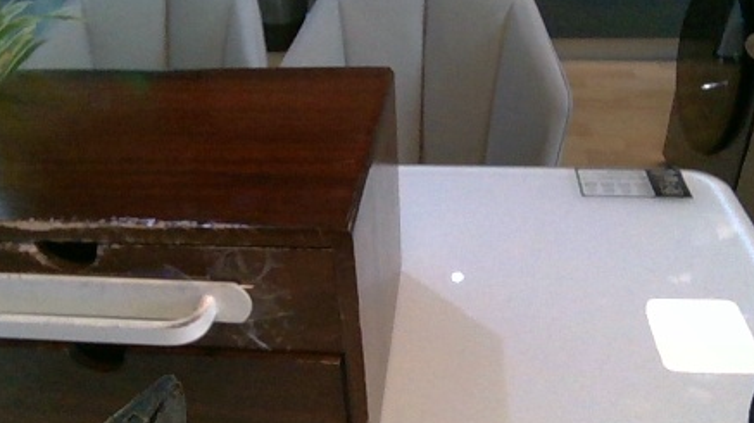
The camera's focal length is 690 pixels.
(1) Which direction and how far sideways to align the fingertips with the drawer @ (287, 280), in m? Reply in plain English.
Solution: Approximately 0.079m to the left.
(2) What's the approach distance from the fingertips to the drawer @ (287, 280), in m? Reply in plain English.
Solution: Looks like 0.260m.
